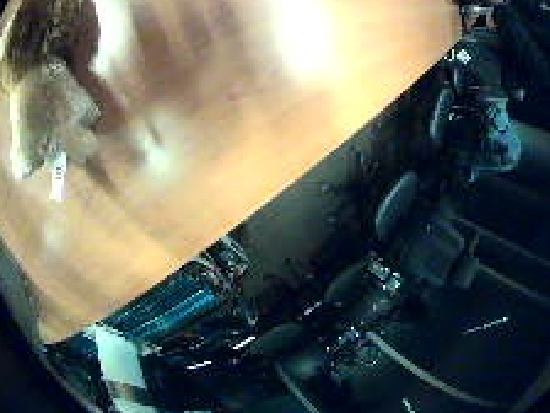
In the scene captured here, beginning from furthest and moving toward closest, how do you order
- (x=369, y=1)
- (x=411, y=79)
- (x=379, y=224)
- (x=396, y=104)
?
1. (x=396, y=104)
2. (x=379, y=224)
3. (x=411, y=79)
4. (x=369, y=1)

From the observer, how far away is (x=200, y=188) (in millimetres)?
177

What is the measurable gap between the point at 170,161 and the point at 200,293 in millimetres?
256

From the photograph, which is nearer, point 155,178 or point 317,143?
point 155,178

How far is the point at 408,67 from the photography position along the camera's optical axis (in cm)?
21.6

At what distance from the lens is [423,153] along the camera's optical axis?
5.772ft

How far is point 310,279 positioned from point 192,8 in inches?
87.53

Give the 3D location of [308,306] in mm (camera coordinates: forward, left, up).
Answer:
(1892, -313, -1078)

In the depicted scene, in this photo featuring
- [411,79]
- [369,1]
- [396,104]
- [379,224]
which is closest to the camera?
[369,1]

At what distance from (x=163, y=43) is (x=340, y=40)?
0.191m

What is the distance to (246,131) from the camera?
0.167m

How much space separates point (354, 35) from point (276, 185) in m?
0.220

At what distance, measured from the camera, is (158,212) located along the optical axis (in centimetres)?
17.1

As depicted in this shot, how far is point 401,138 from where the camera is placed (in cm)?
164.7

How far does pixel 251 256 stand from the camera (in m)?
1.469

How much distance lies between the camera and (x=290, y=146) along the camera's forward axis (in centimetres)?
19.7

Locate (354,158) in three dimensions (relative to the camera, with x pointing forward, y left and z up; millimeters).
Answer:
(1442, -686, 391)

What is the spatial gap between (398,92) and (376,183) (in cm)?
175.3

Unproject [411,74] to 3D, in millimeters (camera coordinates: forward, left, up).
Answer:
(229, -264, 241)

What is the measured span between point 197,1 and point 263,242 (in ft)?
4.681

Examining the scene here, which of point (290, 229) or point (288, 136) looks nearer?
point (288, 136)

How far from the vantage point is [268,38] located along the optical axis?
0.403 feet

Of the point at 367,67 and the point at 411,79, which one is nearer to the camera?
the point at 367,67
